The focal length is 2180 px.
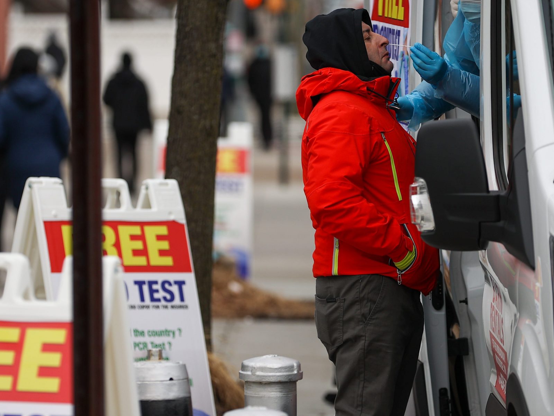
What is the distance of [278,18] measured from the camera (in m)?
59.9

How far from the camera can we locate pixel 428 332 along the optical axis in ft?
27.8

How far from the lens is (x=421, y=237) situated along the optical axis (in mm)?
6412

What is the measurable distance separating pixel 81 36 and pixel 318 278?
348cm

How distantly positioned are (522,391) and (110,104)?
25560 mm

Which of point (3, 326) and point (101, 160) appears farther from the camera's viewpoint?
point (3, 326)

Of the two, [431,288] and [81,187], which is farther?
[431,288]

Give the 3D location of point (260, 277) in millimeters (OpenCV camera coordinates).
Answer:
(-167, 680, 21452)

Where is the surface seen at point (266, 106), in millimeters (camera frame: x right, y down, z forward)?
(-228, -2303, 49408)

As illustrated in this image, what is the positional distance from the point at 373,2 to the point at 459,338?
6.37ft

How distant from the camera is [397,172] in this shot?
7.67 m

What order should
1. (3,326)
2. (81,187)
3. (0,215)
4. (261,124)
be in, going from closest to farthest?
(81,187), (3,326), (0,215), (261,124)

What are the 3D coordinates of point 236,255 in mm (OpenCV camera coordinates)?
(-362, 425, 19623)

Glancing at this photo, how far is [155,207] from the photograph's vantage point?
9.41 meters

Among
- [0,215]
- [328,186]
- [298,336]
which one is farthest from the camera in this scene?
[0,215]

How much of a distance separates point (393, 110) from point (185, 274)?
1578 mm

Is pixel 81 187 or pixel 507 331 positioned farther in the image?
pixel 507 331

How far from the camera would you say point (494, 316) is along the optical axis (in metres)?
6.86

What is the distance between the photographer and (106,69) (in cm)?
7154

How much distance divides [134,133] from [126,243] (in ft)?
69.7

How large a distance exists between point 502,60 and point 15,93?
11.8 metres

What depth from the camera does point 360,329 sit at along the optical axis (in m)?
7.49

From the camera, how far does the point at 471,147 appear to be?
231 inches
